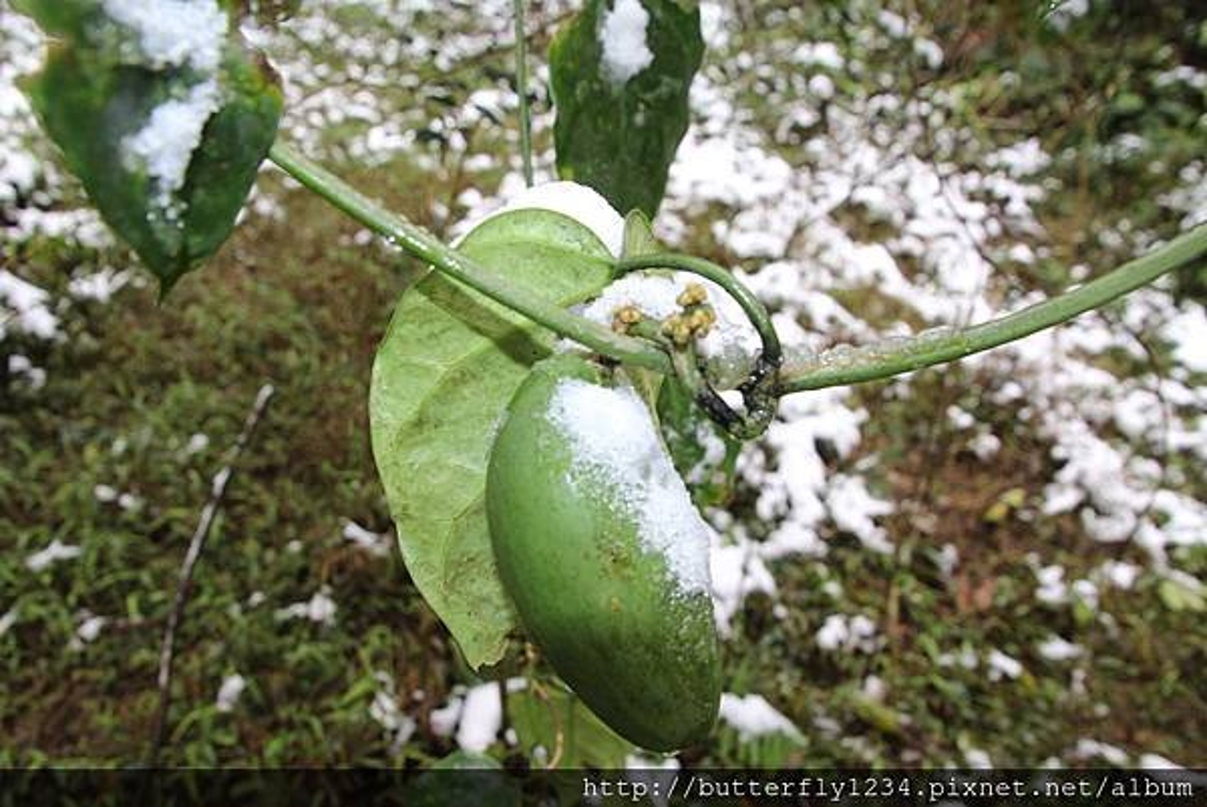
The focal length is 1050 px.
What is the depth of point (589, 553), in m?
0.331
